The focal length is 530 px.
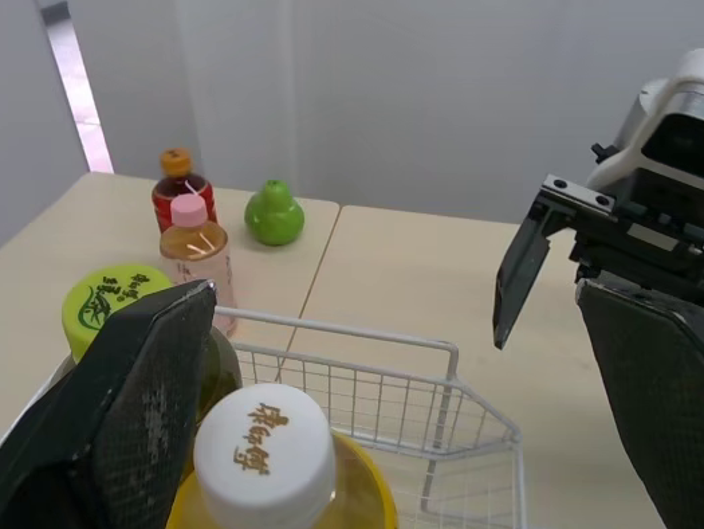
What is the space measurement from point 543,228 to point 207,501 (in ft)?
0.574

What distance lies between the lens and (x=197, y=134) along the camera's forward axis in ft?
2.949

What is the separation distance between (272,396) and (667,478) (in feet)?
0.279

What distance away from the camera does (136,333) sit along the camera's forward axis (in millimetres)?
71

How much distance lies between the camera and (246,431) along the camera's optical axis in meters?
0.123

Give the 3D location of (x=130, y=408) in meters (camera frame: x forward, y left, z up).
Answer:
(0.067, 0.028, -0.018)

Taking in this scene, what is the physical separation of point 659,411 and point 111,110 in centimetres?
99.6

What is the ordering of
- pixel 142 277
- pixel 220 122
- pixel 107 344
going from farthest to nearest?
pixel 220 122 → pixel 142 277 → pixel 107 344

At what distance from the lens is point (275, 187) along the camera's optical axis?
1.985ft

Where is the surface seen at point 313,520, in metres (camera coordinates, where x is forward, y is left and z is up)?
(0.123, 0.009, -0.059)

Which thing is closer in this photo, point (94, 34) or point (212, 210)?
point (212, 210)

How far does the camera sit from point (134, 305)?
0.268ft

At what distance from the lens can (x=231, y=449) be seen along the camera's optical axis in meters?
0.119

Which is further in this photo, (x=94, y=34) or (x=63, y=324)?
(x=94, y=34)

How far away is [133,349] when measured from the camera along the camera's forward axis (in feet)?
0.224

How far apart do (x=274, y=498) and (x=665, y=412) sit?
0.251 ft

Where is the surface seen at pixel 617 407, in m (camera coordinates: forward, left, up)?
(0.089, -0.045, -0.024)

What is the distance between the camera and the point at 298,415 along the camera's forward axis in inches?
5.01

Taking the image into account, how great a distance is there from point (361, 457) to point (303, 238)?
0.511 m

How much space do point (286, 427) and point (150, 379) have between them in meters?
0.059

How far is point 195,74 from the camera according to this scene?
848 mm

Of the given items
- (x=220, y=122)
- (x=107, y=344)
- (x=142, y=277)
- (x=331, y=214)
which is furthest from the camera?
(x=220, y=122)

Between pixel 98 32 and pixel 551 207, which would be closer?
pixel 551 207
